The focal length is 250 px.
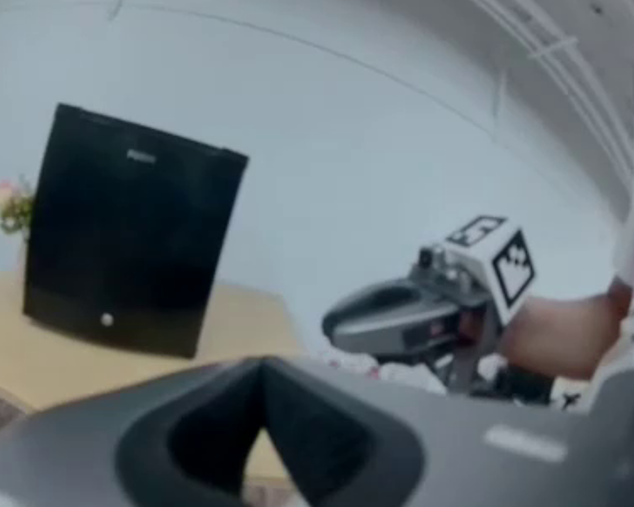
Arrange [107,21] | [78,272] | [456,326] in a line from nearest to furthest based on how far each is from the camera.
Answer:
[456,326] < [78,272] < [107,21]

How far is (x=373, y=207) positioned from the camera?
4.576 ft

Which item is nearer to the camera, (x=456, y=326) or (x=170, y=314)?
(x=456, y=326)

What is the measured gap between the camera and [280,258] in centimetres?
128.9

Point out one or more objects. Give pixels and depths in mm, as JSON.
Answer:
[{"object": "fridge", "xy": [131, 233], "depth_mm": 401}]

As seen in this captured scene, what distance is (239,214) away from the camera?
1.202m

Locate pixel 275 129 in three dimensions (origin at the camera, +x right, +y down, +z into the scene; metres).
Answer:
(-0.193, -0.629, 1.194)

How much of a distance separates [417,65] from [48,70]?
2.286 metres

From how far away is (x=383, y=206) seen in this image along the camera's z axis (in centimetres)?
141.1

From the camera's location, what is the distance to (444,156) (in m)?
1.493

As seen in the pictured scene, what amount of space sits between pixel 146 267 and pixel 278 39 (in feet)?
4.598

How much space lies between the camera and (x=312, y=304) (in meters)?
1.371

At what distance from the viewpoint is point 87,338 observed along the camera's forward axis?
0.410m

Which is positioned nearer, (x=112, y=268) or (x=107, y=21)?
(x=112, y=268)

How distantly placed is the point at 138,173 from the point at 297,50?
127.0cm

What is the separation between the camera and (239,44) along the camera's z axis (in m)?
1.072

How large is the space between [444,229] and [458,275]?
4.911 feet

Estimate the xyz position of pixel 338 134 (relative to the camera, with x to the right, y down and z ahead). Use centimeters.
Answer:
(12.9, -62.4, 128.9)
